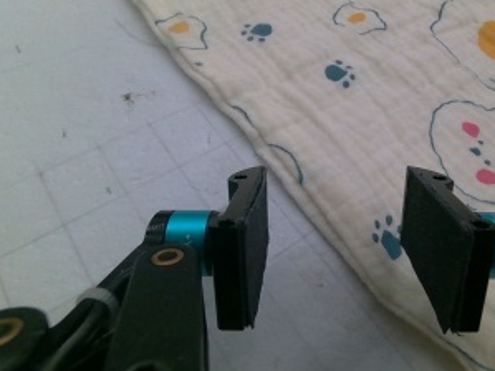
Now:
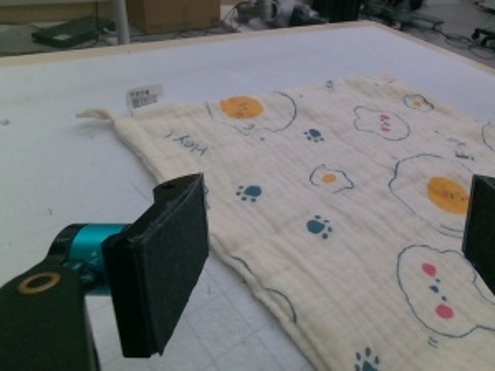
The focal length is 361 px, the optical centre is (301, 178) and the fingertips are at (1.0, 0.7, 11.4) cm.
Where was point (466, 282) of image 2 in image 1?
out of view
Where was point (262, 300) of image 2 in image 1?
[263, 157]
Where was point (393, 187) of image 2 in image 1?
[435, 31]
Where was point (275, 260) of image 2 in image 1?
[283, 111]
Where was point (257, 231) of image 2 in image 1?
[264, 76]
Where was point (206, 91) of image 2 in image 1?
out of view
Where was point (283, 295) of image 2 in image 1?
[289, 153]
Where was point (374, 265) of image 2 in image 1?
[404, 122]
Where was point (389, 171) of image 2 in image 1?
[433, 12]
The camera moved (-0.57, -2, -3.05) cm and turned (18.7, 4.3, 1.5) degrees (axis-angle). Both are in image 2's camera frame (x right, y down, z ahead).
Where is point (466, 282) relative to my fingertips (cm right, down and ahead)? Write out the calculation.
Same point in image 1: out of view, so can't triangulate
Estimated depth ≈ 19.1 cm
Right of the camera = (x − centre x) × depth / focal length = (466 − 301) × 19.1 / 361 = 8.7 cm
Down from the camera = (y − centre y) × depth / focal length = (282 − 178) × 19.1 / 361 = 5.5 cm
From the fingertips = (right, down, depth) − fingertips = (8.7, 5.5, 19.1) − (1.0, 0.7, 11.4) = (7.7, 4.8, 7.7) cm
Between the fingers? no
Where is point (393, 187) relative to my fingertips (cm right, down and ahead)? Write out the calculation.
Same point in image 1: (435, 31)
Lens distortion: small
With the camera's turn undone = (435, 31) rotated by (-18.7, -4.3, -1.5) degrees = (394, 155)
Disparity in y = 155 − 187 = -32 px
Pixels from centre = 155 − 178 = -23 px
Depth = (focal length × move down − pixels from centre × move ahead) / disparity = (361 × (-2) − (-23) × (-3.05)) / (-32) = (-722 − 70.15) / (-32) = -792.15 / (-32) = 24.8 cm
Right of the camera = (x − centre x) × depth / focal length = (393 − 301) × 24.8 / 361 = 6.3 cm
Down from the camera = (y − centre y) × depth / focal length = (187 − 178) × 24.8 / 361 = 0.6 cm
From the fingertips = (right, down, depth) − fingertips = (6.3, 0.6, 24.8) − (1.0, 0.7, 11.4) = (5.3, -0.1, 13.4) cm
Between the fingers? no
